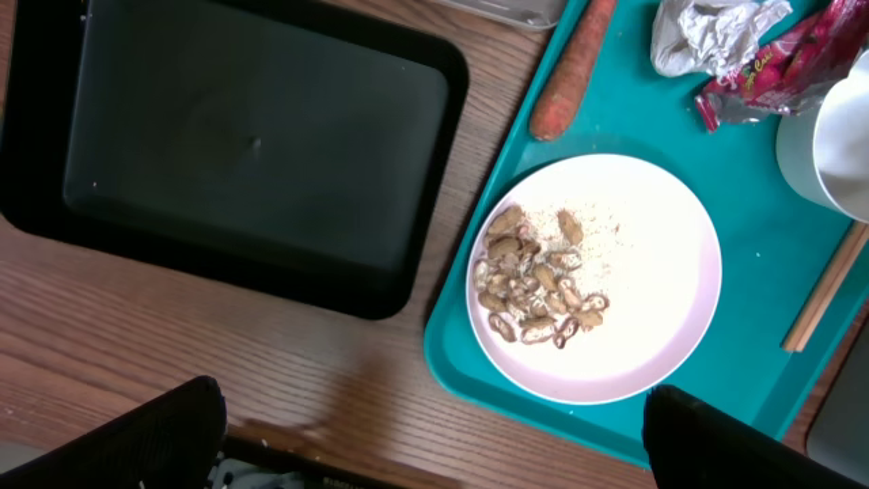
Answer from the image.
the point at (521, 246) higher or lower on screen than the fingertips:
higher
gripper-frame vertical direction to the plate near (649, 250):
down
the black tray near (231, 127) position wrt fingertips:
142 millimetres left, then 12 millimetres up, then 240 millimetres forward
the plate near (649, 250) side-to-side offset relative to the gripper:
160 millimetres right
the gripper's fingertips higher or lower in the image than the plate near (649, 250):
lower
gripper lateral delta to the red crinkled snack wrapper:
231 millimetres right
